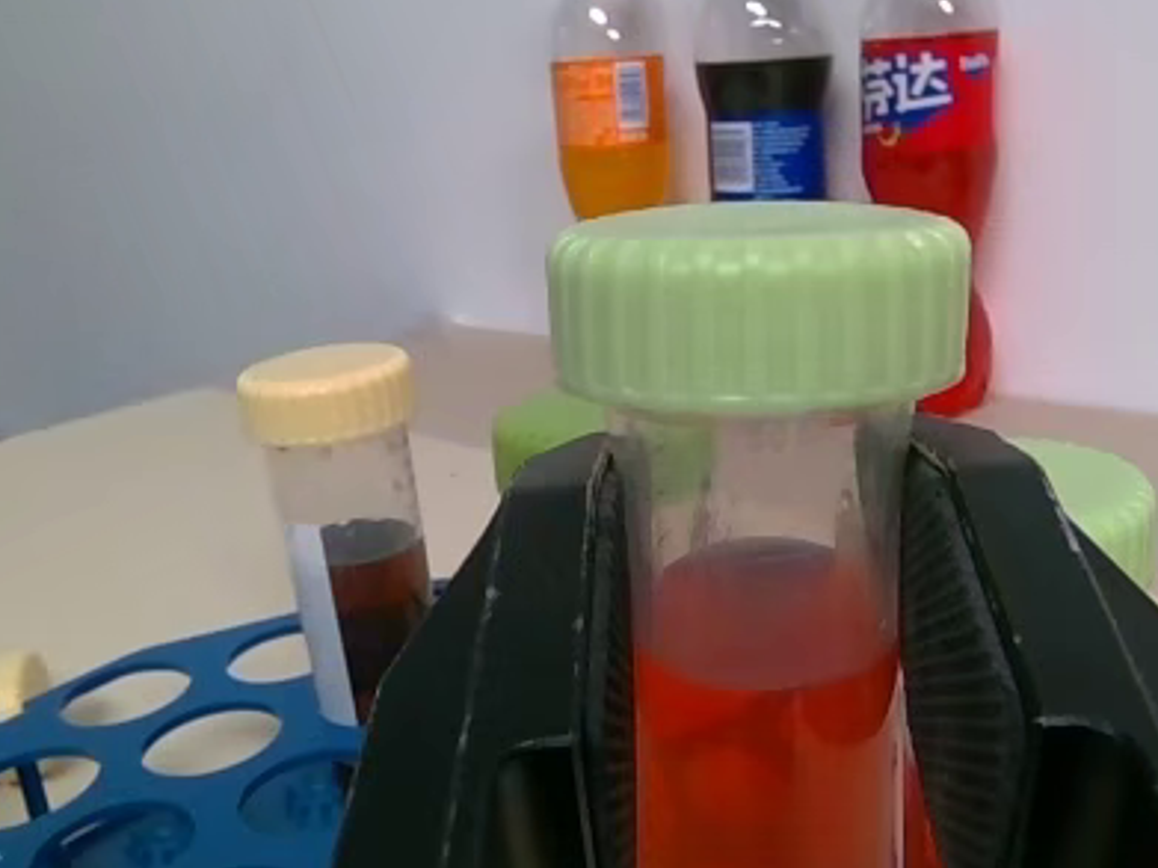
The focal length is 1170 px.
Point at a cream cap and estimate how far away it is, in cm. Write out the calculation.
Pixel: (339, 392)
Opposite edges: (243, 405), (410, 384)
Size in the image = √((410 - 243)² + (405 - 384)²) = 168 px
Actual size ≈ 3.2 cm
Depth = focal length · actual size / size in the image = 1170 · 3.2 / 168 = 22.3 cm
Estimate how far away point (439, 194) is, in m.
0.80
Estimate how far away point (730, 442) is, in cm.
8.6
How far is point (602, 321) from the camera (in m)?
0.09
